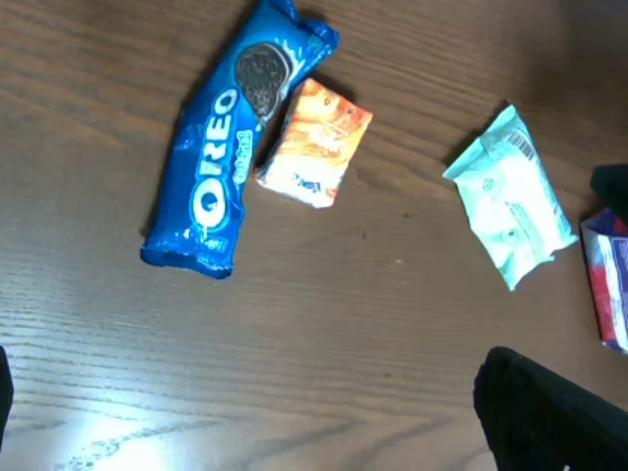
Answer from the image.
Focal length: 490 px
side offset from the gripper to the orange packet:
Right by 5.4 centimetres.
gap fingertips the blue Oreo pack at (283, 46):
24.8 centimetres.
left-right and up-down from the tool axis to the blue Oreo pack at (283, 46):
Right by 2.6 centimetres, up by 2.4 centimetres.
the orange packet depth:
31.5 centimetres.
